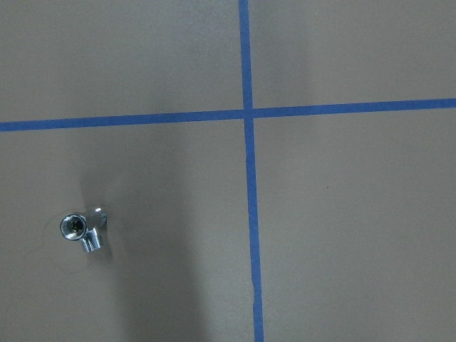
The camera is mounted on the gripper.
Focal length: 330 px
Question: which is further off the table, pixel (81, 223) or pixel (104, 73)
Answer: pixel (81, 223)

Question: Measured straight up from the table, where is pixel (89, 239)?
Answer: 3.6 centimeters

